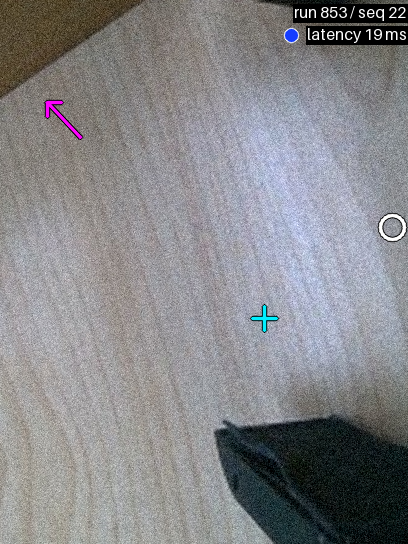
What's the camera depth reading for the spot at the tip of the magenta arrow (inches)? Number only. 5.4
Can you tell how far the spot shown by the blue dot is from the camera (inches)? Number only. 4.1
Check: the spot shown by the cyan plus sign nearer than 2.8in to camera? no
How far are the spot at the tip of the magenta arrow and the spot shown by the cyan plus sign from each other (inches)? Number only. 3.1
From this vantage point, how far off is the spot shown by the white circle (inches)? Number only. 3.8
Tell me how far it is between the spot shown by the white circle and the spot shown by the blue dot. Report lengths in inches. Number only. 1.7
